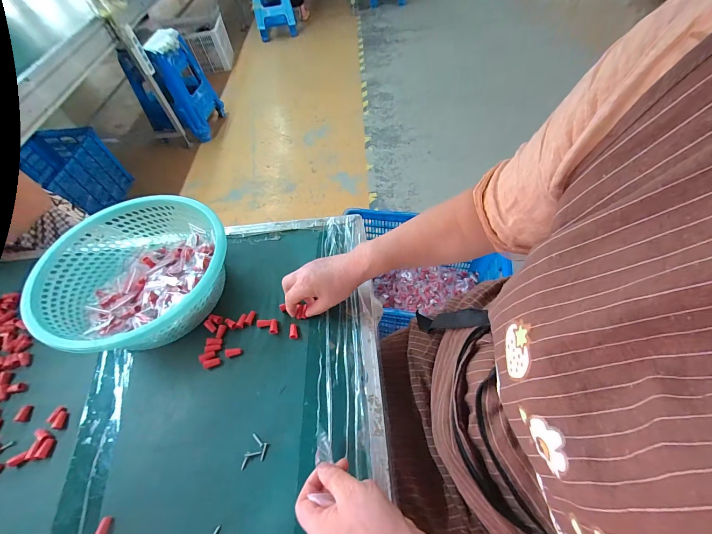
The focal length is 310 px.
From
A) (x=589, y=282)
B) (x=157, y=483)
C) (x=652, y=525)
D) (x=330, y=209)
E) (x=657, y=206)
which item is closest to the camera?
(x=652, y=525)

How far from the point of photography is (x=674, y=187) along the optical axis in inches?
6.08

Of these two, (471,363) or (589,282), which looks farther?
(471,363)

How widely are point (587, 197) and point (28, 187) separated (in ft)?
3.593

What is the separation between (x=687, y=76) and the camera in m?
0.152

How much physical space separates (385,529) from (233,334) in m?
0.340

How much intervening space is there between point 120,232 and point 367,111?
6.749 ft

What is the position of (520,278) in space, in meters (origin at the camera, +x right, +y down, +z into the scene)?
(0.127, 0.008, 0.235)

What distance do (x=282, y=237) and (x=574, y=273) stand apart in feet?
1.620

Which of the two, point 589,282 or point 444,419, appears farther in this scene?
point 444,419

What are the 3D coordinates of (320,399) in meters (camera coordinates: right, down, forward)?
(-0.049, 0.183, 0.422)

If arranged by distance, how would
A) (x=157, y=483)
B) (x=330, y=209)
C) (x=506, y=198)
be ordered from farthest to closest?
(x=330, y=209), (x=157, y=483), (x=506, y=198)

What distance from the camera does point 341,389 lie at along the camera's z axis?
1.409ft

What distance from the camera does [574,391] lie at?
0.591 feet

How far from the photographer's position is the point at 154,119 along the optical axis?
193.1cm

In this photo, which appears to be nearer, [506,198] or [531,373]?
[531,373]

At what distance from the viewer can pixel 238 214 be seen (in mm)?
1815

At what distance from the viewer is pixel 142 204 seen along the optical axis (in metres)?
0.526

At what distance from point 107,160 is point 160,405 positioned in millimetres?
1978

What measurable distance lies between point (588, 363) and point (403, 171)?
1.742 m

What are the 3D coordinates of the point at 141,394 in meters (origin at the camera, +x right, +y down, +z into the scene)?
(-0.320, 0.190, 0.456)

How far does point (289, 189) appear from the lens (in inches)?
68.69

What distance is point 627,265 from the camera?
0.558 feet
